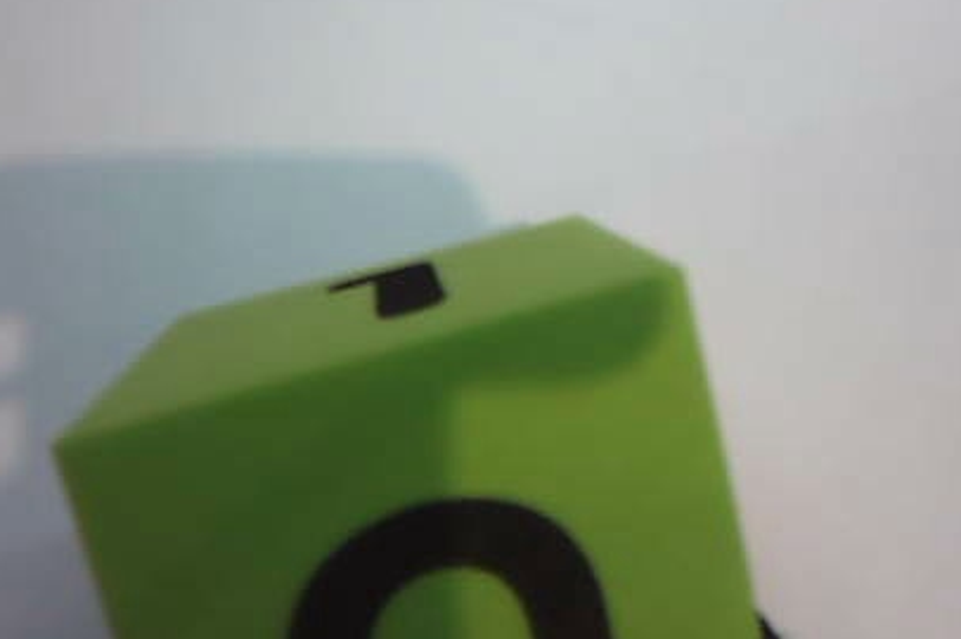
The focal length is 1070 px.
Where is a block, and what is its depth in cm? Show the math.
Position in the image: (405, 512)
Edge pixels: (106, 616), (725, 479)
Size in the image = sqrt((725 - 106)**2 + (616 - 479)**2) = 634 px
True size ~ 4.8 cm
Distance from the camera = focal length * true size / size in the image = 1070 * 4.8 / 634 = 8.1 cm
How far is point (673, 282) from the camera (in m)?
0.085
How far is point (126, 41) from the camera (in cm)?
17.8
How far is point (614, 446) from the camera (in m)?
0.085
